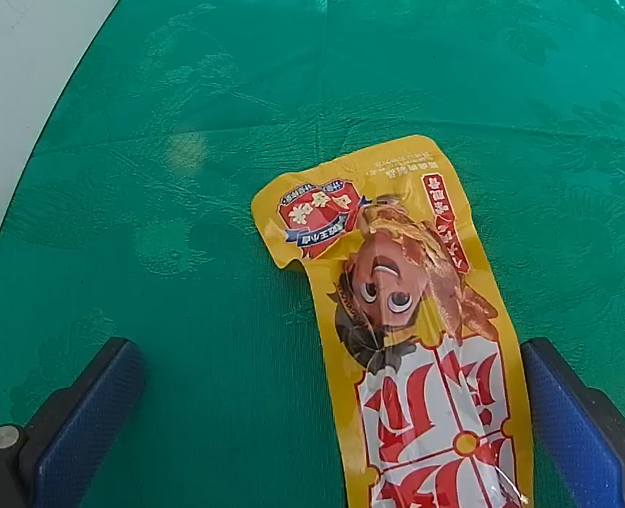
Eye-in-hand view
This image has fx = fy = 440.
Q: How far is point (128, 176) from where the picture was taken? [millimeters]
A: around 151 millimeters
Q: How far apart, point to point, are point (275, 205) and point (479, 371)? [millimeters]
A: around 76 millimeters
Q: In this image, is point (277, 454) over 70 millimeters away from the camera? Yes or no?
A: yes
Q: From where the camera sits, does point (566, 33) lie nearer than point (46, 432)? Yes or no?
A: no
